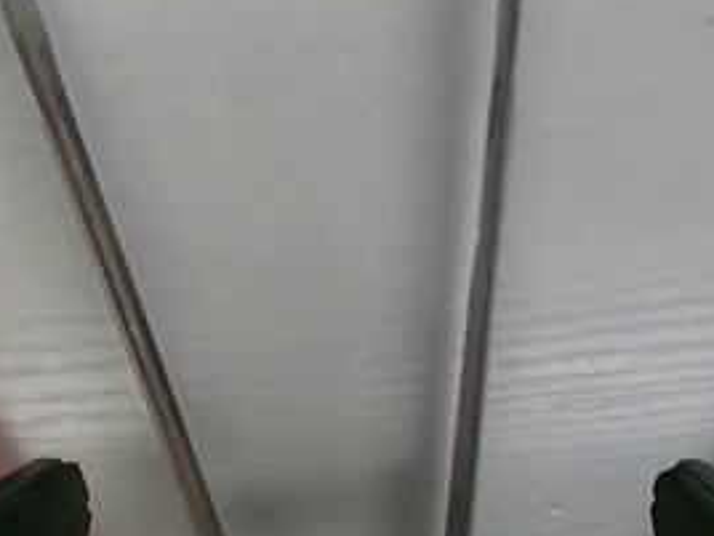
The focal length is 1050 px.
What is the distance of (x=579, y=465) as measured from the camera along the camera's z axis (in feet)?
0.762

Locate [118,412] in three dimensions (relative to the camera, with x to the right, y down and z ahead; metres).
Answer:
(-0.051, 0.031, 0.225)

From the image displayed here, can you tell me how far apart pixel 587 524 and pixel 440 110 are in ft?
0.327

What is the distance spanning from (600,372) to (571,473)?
0.079ft

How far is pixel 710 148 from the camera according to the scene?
245 millimetres

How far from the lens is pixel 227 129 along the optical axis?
23.6 centimetres

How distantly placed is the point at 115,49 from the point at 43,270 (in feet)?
0.168

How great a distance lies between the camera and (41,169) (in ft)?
0.758

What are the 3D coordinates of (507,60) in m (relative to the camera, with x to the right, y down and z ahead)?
(0.035, -0.047, 0.244)

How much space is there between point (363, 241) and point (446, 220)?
0.019 m

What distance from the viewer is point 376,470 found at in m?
0.228

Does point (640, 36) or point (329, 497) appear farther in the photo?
point (640, 36)

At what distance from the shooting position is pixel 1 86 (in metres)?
0.233

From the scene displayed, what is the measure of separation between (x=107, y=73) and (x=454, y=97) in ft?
0.252

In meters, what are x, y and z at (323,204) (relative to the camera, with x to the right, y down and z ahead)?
(-0.007, -0.014, 0.236)

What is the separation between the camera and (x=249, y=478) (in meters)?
0.226

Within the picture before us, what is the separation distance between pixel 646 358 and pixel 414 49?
0.088m

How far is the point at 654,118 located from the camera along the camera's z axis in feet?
0.804

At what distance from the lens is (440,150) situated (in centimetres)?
24.0
